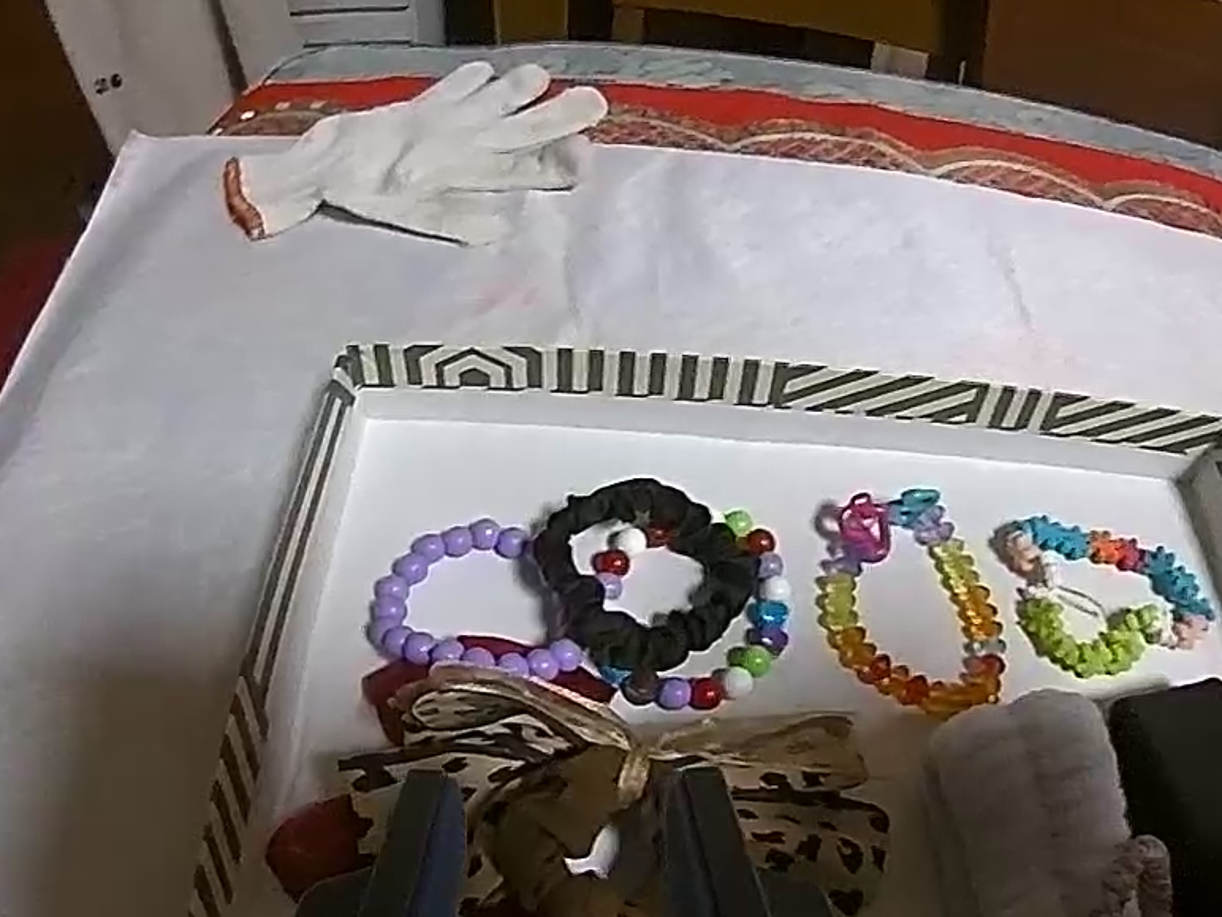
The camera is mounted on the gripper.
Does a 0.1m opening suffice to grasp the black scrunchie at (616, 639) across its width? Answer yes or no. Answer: yes
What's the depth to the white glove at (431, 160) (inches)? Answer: approximately 17.3in
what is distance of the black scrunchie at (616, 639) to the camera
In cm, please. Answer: approximately 27.5cm
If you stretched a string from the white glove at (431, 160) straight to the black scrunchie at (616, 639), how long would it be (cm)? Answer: approximately 27.9cm
